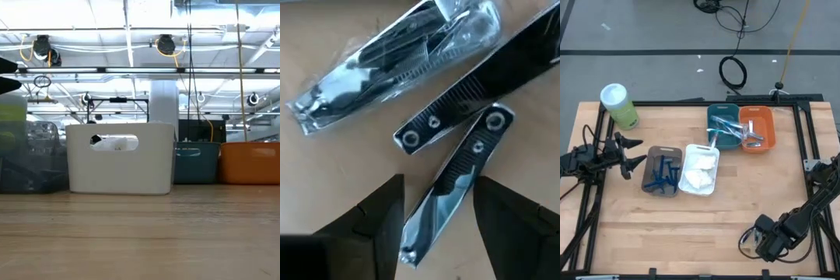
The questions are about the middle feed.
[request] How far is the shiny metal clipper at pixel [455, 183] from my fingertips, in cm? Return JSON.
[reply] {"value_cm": 1.2}
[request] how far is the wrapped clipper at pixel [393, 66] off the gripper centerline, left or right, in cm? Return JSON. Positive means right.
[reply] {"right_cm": -1.7}
